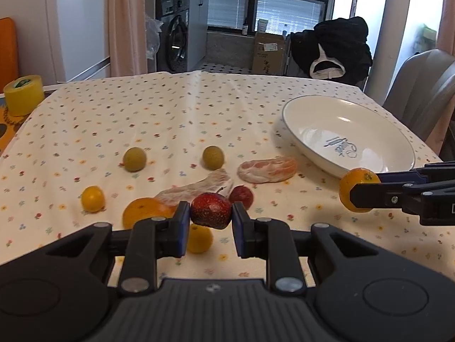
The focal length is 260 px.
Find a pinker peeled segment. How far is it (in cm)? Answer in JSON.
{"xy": [267, 170], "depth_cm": 27.7}
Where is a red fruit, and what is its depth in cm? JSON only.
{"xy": [210, 210], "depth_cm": 14.1}
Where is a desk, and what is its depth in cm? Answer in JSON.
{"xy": [151, 121], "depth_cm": 37.7}
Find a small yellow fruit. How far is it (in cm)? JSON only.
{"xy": [92, 198], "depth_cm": 22.9}
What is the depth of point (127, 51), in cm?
116.4
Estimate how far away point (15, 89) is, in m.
0.36
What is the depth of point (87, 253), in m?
0.07
